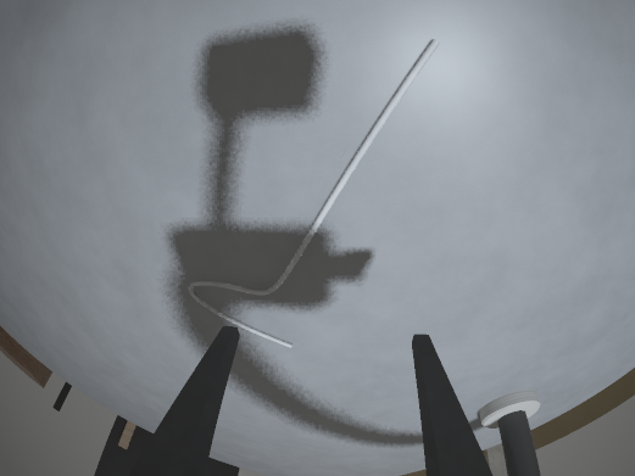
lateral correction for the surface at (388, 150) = right
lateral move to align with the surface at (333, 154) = right: 0.1 centimeters
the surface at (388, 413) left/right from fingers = right: 6.1 centimeters
